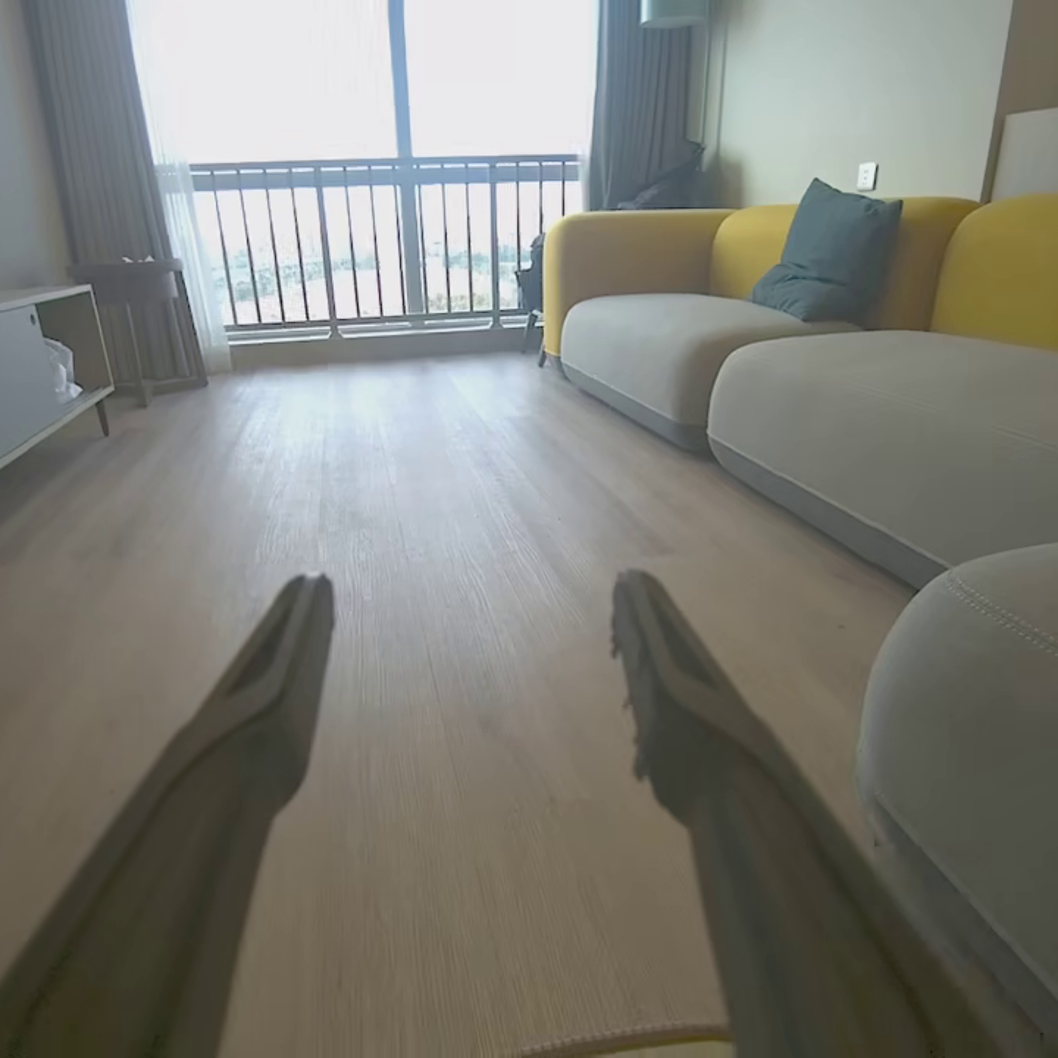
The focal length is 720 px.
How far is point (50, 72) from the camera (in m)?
2.625
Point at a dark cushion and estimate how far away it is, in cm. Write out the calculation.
Position in the image: (822, 284)
Edges: (805, 321), (852, 194)
Span in pixels = √((852 − 805)² + (321 − 194)²) = 135 px
Real span ≈ 35.5 cm
Depth = focal length × real span / span in pixels = 720 × 35.5 / 135 = 189.3 cm
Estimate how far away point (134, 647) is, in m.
1.131
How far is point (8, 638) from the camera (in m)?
1.160
